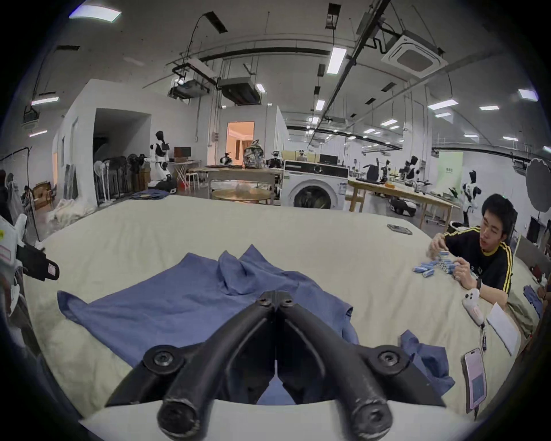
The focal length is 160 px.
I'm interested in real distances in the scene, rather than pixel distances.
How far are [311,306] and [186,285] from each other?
0.910ft

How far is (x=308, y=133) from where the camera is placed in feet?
24.397

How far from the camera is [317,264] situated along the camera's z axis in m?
0.446

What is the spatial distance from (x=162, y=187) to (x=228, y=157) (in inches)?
65.62

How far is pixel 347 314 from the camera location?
10.83 inches

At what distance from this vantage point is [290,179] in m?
1.413

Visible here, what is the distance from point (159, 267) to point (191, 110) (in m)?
6.849

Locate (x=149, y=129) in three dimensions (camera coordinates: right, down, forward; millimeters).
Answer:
(-3732, -2702, 3353)

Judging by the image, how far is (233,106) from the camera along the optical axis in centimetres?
539.3

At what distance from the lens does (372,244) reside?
0.565 metres

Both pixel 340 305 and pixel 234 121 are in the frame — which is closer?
pixel 340 305

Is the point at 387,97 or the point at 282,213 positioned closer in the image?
the point at 282,213

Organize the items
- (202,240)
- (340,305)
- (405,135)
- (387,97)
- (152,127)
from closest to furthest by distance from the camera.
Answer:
(340,305), (202,240), (152,127), (405,135), (387,97)

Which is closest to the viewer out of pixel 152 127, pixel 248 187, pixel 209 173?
pixel 209 173

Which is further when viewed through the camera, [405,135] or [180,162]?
[405,135]

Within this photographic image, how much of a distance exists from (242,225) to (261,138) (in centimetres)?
605.1

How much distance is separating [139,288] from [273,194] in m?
1.595

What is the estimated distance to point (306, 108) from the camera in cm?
697.4

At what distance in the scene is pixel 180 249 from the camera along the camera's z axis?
44.7 centimetres

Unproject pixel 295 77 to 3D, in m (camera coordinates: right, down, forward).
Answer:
(0.951, -6.814, 5.787)

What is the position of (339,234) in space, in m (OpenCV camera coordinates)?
(0.269, 0.058, 0.646)

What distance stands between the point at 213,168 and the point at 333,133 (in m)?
7.454

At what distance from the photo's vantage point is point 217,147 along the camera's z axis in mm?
5990
